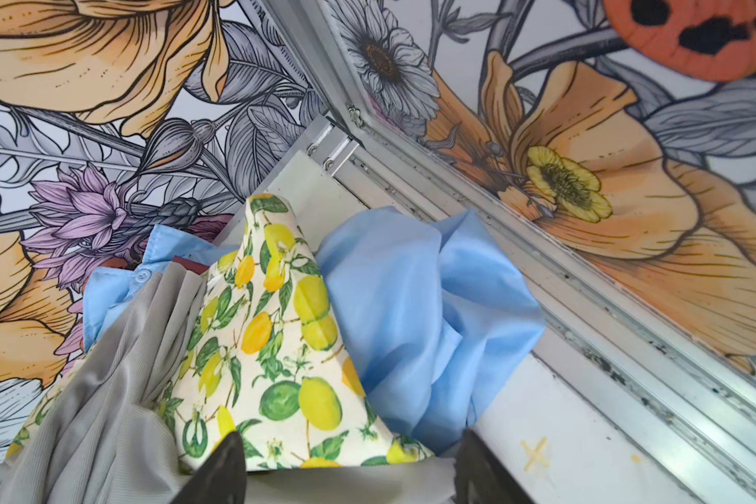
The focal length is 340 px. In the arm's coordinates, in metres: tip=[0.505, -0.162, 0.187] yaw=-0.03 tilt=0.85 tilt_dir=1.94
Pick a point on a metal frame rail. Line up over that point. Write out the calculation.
Metal frame rail: at (559, 268)
Going straight down, the gripper lands at: (427, 406)
Error right in the image ~ 0.094 m
Error up in the image ~ 0.093 m
Image right, in the arm's axes = (cos(yaw), sin(yaw)) = (cos(-0.03), sin(-0.03)) = (1.000, -0.030)
Image up, in the arm's axes = (-sin(yaw), cos(yaw)) = (0.030, 1.000)
Move = error right * image right + error up * image up = 0.094 * (1.000, -0.030) + 0.093 * (0.030, 1.000) = (0.097, 0.090) m
Goal = tip + move = (0.505, -0.162) + (0.097, 0.090) = (0.602, -0.072) m
Length of the move = sqrt(0.097**2 + 0.090**2) = 0.132 m
Lined up already (within 0.02 m)? 0.132 >= 0.02, so no
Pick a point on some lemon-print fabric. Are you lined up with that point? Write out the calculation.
Lemon-print fabric: at (273, 332)
Going straight down, the gripper lands at: (427, 406)
Error right in the image ~ -0.070 m
Error up in the image ~ 0.037 m
Image right, in the arm's axes = (cos(yaw), sin(yaw)) = (cos(-0.03), sin(-0.03)) = (1.000, -0.030)
Image up, in the arm's axes = (-sin(yaw), cos(yaw)) = (0.030, 1.000)
Move = error right * image right + error up * image up = -0.070 * (1.000, -0.030) + 0.037 * (0.030, 1.000) = (-0.069, 0.039) m
Goal = tip + move = (0.505, -0.162) + (-0.069, 0.039) = (0.436, -0.123) m
Length of the move = sqrt((-0.069)**2 + 0.039**2) = 0.079 m
Lined up (within 0.02 m)? 0.079 >= 0.02, so no
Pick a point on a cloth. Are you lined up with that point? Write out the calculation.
Cloth: at (426, 300)
Going straight down, the gripper lands at: (427, 406)
Error right in the image ~ 0.008 m
Error up in the image ~ 0.051 m
Image right, in the arm's axes = (cos(yaw), sin(yaw)) = (cos(-0.03), sin(-0.03)) = (1.000, -0.030)
Image up, in the arm's axes = (-sin(yaw), cos(yaw)) = (0.030, 1.000)
Move = error right * image right + error up * image up = 0.008 * (1.000, -0.030) + 0.051 * (0.030, 1.000) = (0.010, 0.051) m
Goal = tip + move = (0.505, -0.162) + (0.010, 0.051) = (0.515, -0.111) m
Length of the move = sqrt(0.010**2 + 0.051**2) = 0.052 m
Lined up (within 0.02 m)? 0.052 >= 0.02, so no
